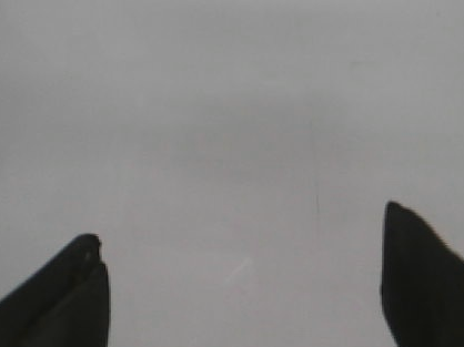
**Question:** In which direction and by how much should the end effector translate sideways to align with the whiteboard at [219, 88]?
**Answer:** left 1.7 centimetres

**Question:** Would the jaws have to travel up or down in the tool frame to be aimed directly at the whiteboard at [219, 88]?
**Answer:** down

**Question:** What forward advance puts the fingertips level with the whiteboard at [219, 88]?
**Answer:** 23.9 centimetres

